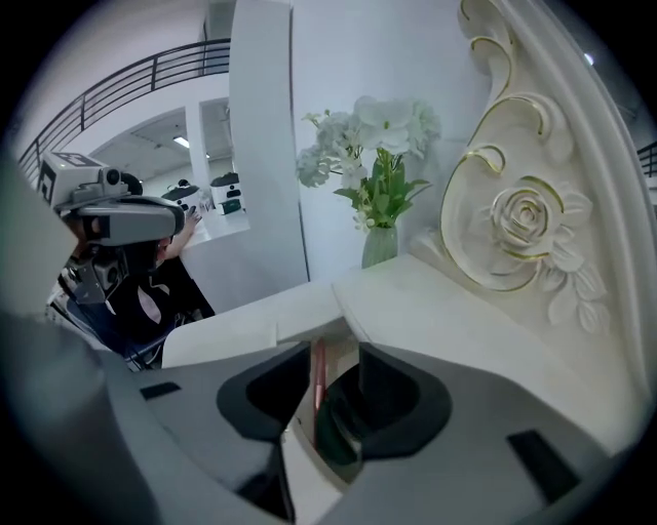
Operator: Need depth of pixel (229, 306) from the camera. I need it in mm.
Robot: Around 768 mm
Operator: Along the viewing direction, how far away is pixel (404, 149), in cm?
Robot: Around 8.0 cm
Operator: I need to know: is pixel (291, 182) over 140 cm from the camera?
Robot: No
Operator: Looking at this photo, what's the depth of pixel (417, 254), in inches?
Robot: Around 7.7 in
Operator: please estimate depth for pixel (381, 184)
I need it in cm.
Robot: Around 14.7 cm
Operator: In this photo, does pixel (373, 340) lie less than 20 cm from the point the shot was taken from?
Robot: Yes
